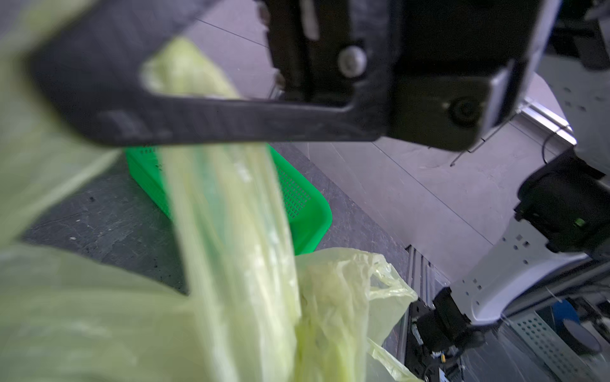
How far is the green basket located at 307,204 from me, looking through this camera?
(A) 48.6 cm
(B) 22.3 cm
A
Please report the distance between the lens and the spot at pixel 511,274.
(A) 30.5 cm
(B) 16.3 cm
A
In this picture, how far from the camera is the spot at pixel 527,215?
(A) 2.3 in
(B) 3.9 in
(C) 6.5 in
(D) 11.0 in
D
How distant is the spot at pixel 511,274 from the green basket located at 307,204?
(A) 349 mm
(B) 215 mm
A
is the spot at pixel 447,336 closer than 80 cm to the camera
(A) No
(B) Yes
B
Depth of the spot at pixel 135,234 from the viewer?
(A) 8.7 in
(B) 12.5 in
B
